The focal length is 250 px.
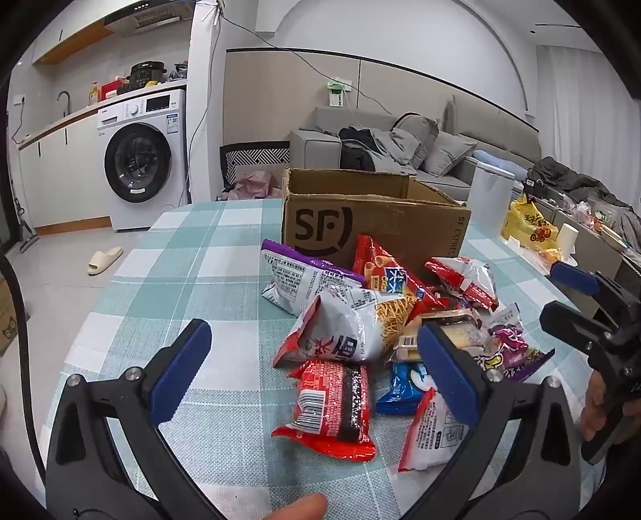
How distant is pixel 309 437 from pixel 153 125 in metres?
1.843

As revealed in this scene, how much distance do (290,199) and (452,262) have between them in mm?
218

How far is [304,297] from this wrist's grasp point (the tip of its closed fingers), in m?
0.111

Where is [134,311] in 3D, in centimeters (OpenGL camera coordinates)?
(-23.7, -7.9, -25.5)

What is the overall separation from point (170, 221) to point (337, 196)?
0.431 metres

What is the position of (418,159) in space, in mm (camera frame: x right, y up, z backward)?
(835, 740, -1743)

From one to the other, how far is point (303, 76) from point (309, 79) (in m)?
0.059

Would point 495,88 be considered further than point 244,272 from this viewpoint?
Yes

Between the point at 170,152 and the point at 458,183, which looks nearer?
the point at 170,152

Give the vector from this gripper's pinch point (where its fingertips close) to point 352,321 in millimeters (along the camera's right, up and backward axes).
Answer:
(31, -21, -58)

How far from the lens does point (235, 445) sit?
0.143 m

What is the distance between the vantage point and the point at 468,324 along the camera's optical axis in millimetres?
194

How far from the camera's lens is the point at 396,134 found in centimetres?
169.9

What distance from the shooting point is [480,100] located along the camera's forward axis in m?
1.986

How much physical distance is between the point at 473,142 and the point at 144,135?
2596 mm

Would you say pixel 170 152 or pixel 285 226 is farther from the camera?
pixel 170 152

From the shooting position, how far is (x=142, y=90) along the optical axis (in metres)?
1.115

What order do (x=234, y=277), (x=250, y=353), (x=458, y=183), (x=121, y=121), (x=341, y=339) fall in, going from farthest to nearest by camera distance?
(x=458, y=183), (x=121, y=121), (x=234, y=277), (x=250, y=353), (x=341, y=339)

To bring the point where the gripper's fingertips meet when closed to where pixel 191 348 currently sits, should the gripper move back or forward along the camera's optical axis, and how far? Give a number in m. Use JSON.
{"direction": "back", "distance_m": 0.046}

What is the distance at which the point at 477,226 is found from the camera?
58.3 centimetres

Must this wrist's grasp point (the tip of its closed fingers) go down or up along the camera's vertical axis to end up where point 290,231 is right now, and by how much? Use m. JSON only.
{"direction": "up", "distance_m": 0.058}

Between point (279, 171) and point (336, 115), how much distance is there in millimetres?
721

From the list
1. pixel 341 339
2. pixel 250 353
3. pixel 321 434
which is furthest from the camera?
pixel 250 353

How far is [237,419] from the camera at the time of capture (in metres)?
0.165

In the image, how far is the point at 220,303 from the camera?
293 millimetres

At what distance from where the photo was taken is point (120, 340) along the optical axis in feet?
0.689

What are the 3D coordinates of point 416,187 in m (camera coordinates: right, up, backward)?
(0.184, 0.117, -0.407)
